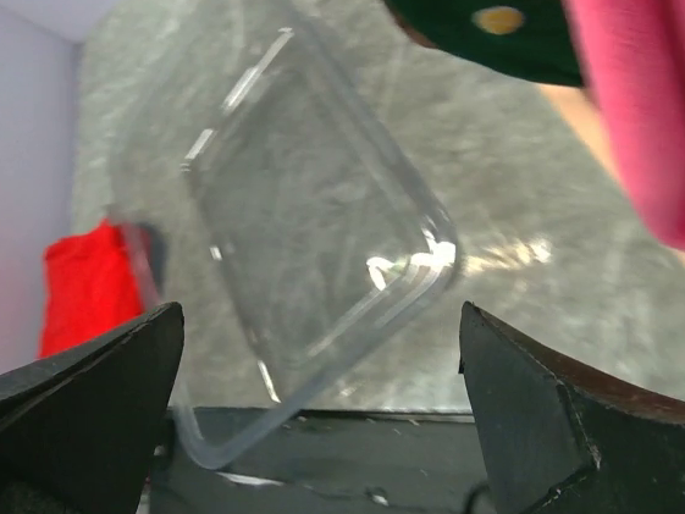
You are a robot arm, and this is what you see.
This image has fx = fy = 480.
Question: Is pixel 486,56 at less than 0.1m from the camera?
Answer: nope

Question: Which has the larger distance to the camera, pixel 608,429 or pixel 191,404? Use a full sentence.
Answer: As for pixel 608,429 and pixel 191,404, the farther away is pixel 191,404.

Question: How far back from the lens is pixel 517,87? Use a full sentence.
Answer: The distance from the camera to pixel 517,87 is 0.370m.

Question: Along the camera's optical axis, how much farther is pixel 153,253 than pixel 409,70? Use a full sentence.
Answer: Subtracting the depth of pixel 409,70 from that of pixel 153,253 gives 0.230m.

